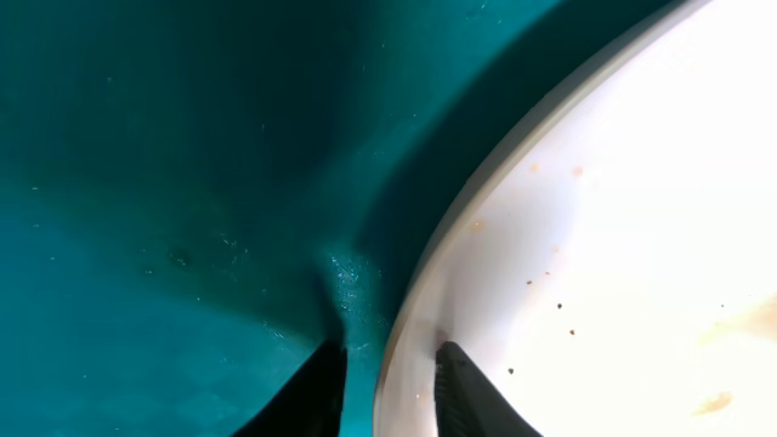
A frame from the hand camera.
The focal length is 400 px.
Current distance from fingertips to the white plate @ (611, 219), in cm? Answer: approximately 6.0 centimeters
